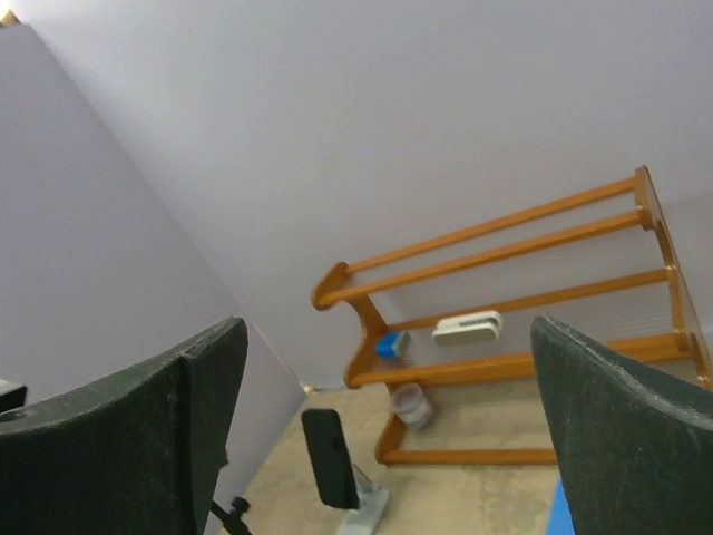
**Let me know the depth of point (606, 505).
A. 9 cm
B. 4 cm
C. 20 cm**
A

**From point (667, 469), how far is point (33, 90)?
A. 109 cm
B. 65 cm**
A

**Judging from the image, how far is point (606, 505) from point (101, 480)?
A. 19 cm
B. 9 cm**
B

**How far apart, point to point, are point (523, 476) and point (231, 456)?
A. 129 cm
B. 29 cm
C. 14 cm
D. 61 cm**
D

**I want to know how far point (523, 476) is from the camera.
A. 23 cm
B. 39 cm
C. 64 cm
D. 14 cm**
C

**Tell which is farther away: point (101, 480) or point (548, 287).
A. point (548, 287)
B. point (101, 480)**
A

